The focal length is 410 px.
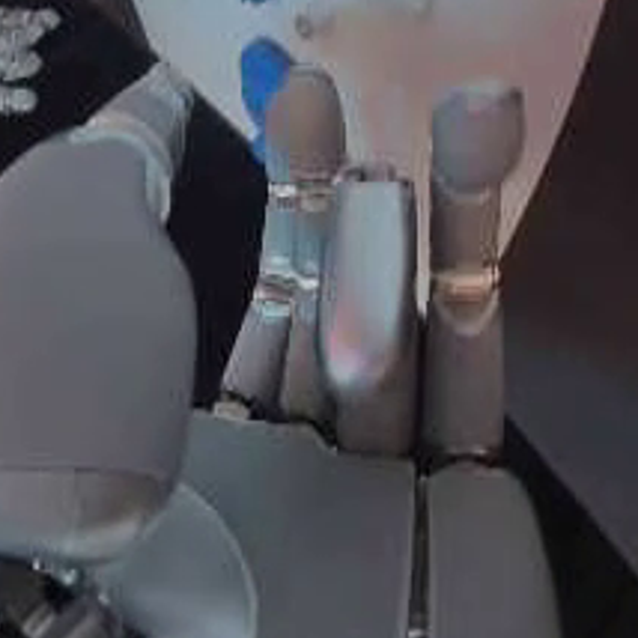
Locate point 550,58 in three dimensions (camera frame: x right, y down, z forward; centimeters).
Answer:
(7.1, -5.3, 9.9)

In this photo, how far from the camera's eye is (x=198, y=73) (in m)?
0.284

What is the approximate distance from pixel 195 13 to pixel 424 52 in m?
0.181

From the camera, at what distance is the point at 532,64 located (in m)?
0.104

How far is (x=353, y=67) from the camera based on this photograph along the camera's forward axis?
0.160 metres

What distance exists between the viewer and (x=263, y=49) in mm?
189

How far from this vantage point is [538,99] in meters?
0.111

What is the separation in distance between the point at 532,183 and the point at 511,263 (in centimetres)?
4.3

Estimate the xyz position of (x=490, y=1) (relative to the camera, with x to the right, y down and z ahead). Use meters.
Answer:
(0.055, -0.068, 0.099)

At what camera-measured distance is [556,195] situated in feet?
0.438

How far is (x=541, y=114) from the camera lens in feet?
0.373

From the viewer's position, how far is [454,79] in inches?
5.03

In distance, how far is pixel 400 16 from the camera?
0.124 m

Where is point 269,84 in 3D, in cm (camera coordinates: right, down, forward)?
(-2.3, -9.8, 19.4)
